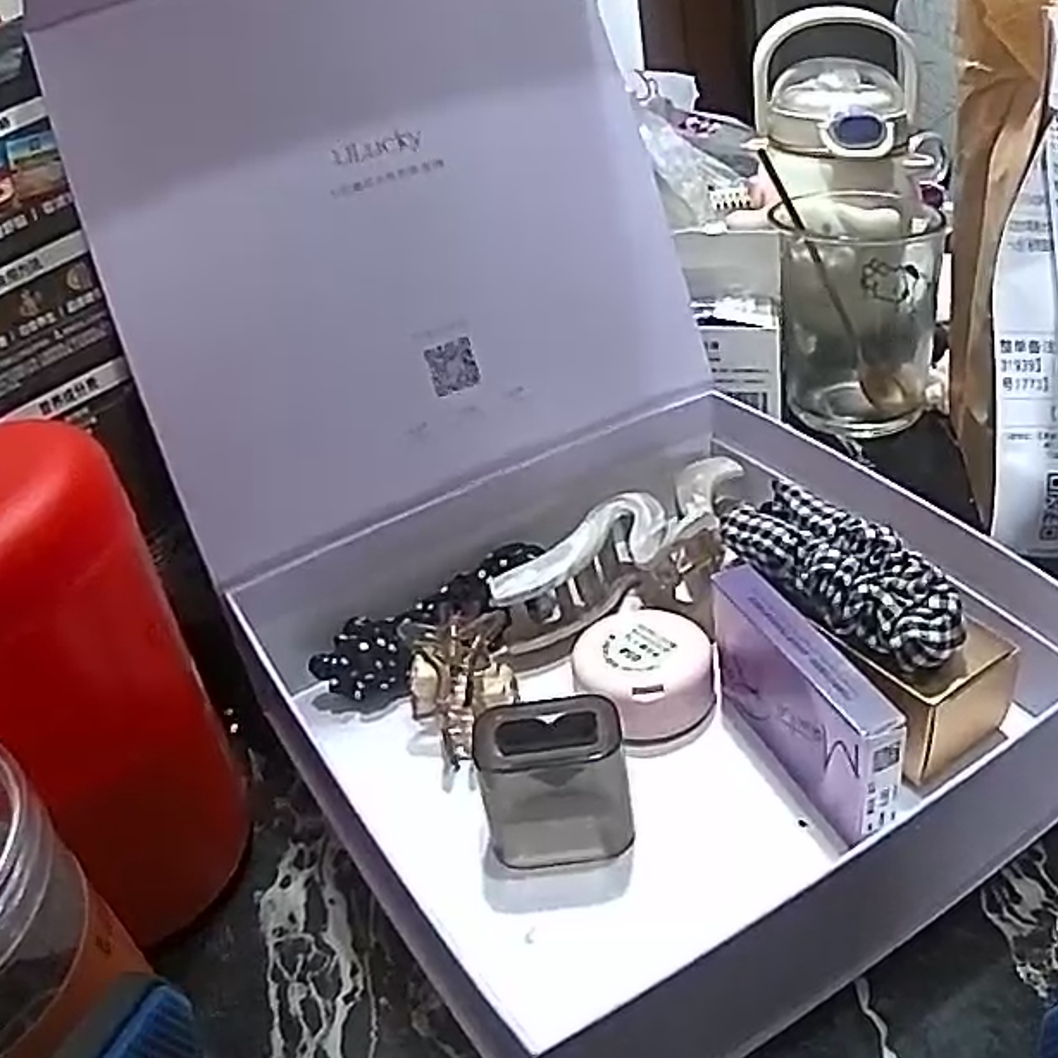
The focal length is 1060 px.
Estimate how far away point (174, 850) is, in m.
0.306
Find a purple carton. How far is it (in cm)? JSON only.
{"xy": [812, 726], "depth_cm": 31.4}
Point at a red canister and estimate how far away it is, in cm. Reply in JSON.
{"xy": [28, 657], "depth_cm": 24.5}
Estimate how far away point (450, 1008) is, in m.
0.291
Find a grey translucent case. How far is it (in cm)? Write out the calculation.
Position in the image: (557, 786)
Endpoints: (540, 700), (564, 869)
Apparent size = √((564 − 540)² + (869 − 700)²) = 171 px
Real size ≈ 5.5 cm
Depth = focal length × real size ÷ apparent size = 1060 × 5.5 ÷ 171 = 34.1 cm
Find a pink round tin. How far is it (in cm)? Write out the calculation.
Position in the image: (648, 678)
Endpoints: (605, 618), (701, 729)
Apparent size = √((701 − 605)² + (729 − 618)²) = 147 px
Real size ≈ 5.2 cm
Depth = focal length × real size ÷ apparent size = 1060 × 5.2 ÷ 147 = 37.5 cm
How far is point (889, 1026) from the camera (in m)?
0.278
